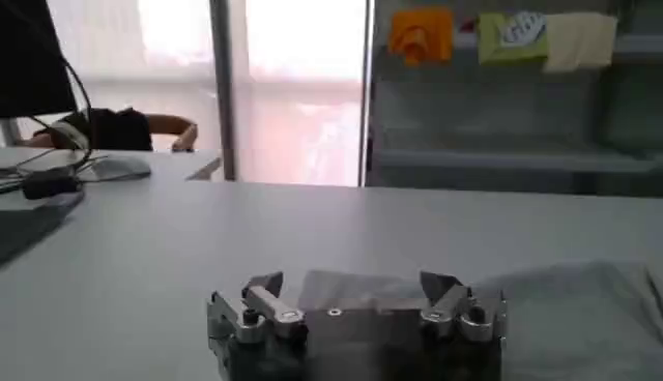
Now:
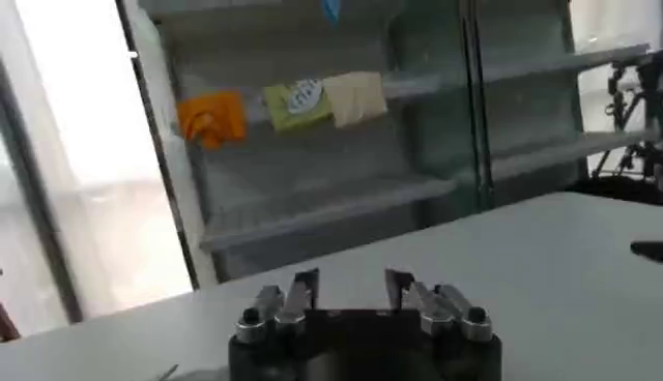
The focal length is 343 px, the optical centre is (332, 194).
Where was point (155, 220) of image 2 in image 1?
[312, 123]
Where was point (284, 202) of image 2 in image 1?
[446, 137]
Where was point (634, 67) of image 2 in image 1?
out of view
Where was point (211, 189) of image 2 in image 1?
[377, 108]
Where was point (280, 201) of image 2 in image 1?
[440, 135]
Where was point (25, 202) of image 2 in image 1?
[216, 81]
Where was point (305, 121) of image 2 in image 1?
[514, 58]
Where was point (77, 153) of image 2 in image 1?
[263, 46]
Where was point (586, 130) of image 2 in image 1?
out of view
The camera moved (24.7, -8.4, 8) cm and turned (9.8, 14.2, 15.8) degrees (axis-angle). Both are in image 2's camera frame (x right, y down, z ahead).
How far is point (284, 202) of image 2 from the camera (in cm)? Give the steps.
Match in image 1: (446, 137)
Lens distortion: small
Corrected for the turn = (446, 137) rotated by (-9.8, -14.2, -15.8) degrees = (346, 181)
Disparity in x = 346 - 284 = 62 px
Pixels from centre = 346 - 332 = 14 px
Depth = (focal length × move right - pixels from centre × move ahead) / disparity = (343 × 24.7 - 14 × 8) / 62 = (8472.1 - 112) / 62 = 8360.1 / 62 = 134.8 cm
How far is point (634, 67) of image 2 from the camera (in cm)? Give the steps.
Match in image 1: out of view, so can't triangulate
Depth by eye ≈ 166.1 cm
